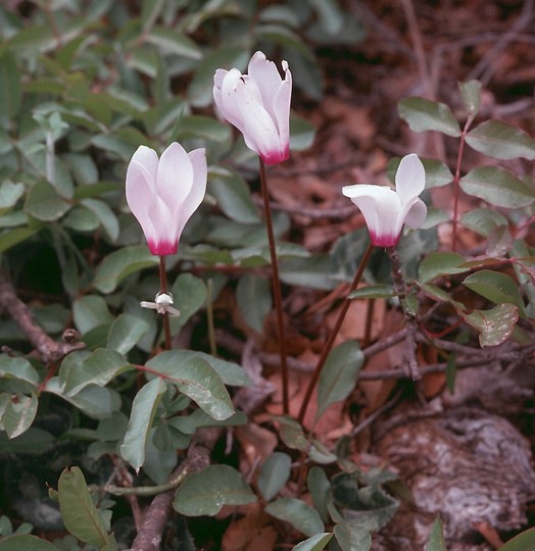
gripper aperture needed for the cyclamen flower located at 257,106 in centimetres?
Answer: 2.5
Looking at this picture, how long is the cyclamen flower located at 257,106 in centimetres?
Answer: 3.8
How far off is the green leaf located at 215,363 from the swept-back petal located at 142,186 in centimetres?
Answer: 8.6
